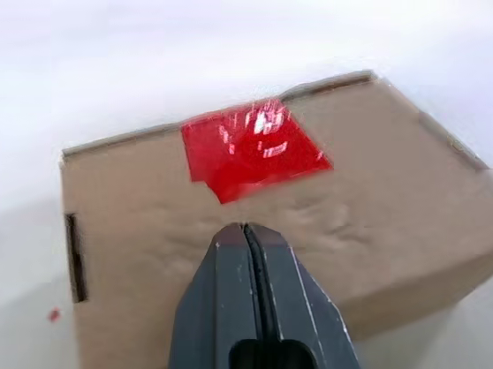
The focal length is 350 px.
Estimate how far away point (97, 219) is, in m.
0.11
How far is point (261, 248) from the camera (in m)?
0.07
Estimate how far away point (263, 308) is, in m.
0.07
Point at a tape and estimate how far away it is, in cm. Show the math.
Position in the image: (252, 153)
Opposite edges: (189, 167), (303, 129)
Apparent size = sqrt((303 - 189)^2 + (167 - 129)^2) = 120 px
Real size: about 4.7 cm
Depth = focal length * real size / apparent size = 350 * 4.7 / 120 = 13.7 cm
